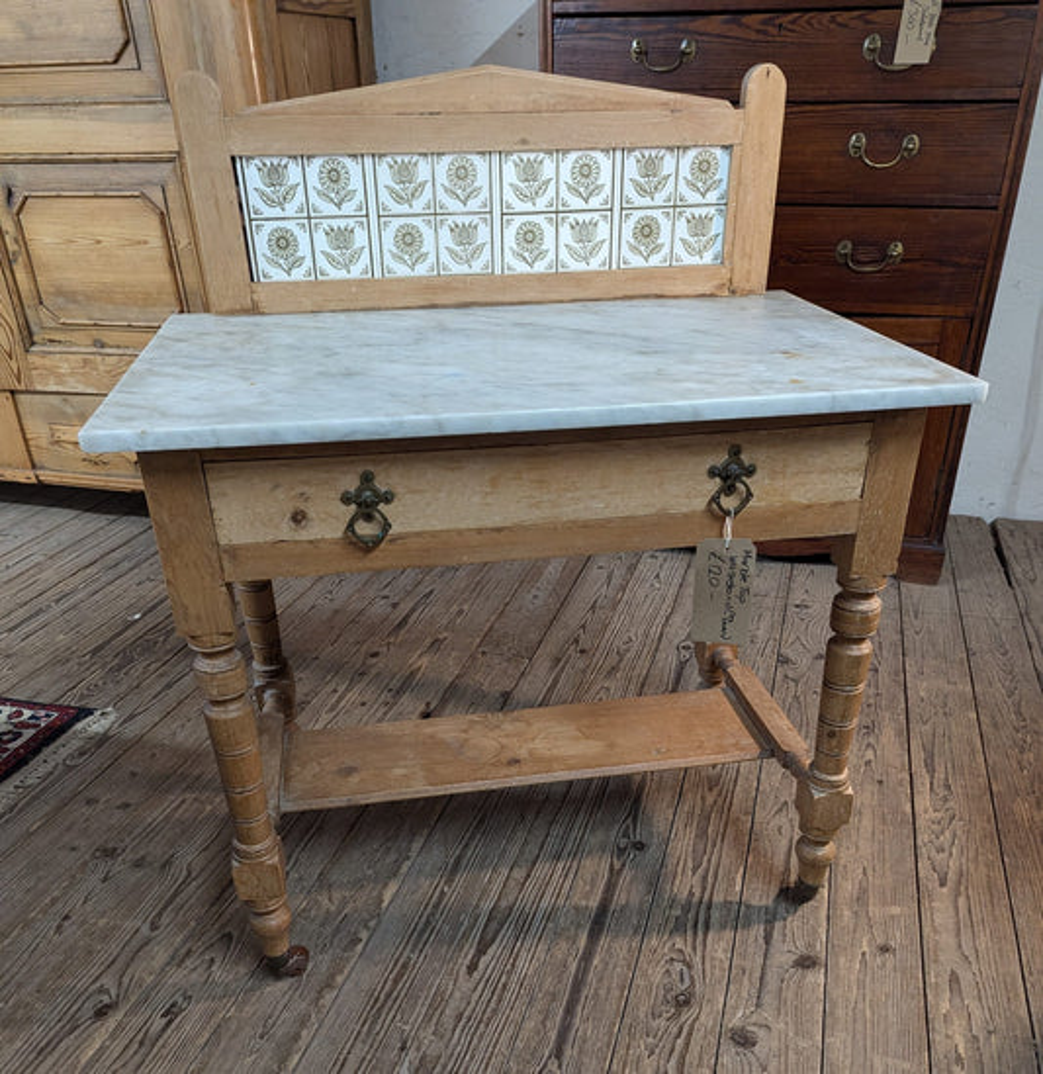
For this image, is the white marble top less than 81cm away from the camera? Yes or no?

no

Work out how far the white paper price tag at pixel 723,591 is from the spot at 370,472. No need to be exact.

34cm

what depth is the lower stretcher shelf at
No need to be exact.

149cm

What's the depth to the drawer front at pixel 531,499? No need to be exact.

122cm

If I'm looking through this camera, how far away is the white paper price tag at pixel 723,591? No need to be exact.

126cm

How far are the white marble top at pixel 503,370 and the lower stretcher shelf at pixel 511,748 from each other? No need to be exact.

46cm

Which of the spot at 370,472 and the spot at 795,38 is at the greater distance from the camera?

the spot at 795,38

